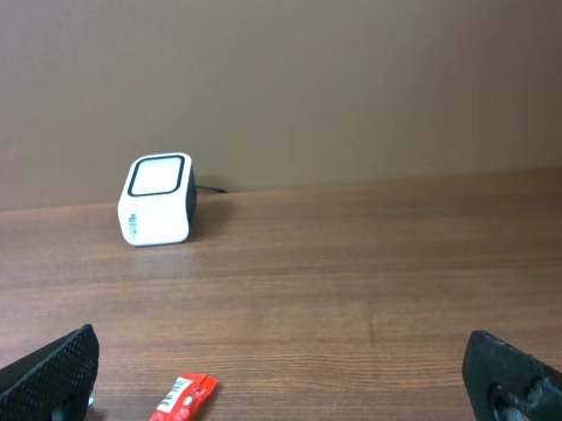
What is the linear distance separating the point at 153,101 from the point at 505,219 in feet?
1.705

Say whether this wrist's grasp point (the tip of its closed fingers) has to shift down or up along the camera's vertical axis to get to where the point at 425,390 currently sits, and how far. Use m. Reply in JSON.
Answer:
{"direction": "down", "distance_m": 0.099}

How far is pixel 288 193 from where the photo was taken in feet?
2.011

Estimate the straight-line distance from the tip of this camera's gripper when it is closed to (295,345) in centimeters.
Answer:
25.0

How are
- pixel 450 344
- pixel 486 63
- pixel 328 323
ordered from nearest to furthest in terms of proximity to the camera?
pixel 450 344, pixel 328 323, pixel 486 63

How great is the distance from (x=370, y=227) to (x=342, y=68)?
0.235m

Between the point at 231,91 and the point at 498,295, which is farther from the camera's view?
the point at 231,91

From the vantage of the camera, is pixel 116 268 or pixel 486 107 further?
pixel 486 107

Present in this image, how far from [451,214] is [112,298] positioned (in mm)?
430

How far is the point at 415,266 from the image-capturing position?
1.357ft

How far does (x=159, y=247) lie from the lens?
501 mm

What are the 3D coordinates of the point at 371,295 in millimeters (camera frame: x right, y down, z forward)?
(91, 85, 379)

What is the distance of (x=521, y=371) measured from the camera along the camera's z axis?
0.073 m

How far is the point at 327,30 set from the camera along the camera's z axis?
0.525 meters

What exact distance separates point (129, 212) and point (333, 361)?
319mm

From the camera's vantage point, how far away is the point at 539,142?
1.939ft

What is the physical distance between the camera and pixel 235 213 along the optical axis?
56.7 cm

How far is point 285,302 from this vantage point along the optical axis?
0.382 meters

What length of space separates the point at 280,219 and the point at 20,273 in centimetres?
34.2

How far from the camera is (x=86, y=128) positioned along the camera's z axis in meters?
0.596

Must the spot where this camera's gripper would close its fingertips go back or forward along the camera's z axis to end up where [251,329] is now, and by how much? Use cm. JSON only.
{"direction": "forward", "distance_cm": 25.8}

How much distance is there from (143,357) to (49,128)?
444 mm

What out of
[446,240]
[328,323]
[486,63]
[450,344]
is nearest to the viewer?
[450,344]

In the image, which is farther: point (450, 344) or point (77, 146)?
point (77, 146)

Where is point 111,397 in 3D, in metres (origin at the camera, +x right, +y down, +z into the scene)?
(-0.134, 0.148, 0.300)

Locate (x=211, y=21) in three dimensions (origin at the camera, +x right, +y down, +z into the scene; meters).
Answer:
(-0.096, -0.262, 0.522)

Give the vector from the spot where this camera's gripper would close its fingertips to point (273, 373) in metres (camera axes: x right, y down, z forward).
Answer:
(-0.006, 0.097, 0.211)
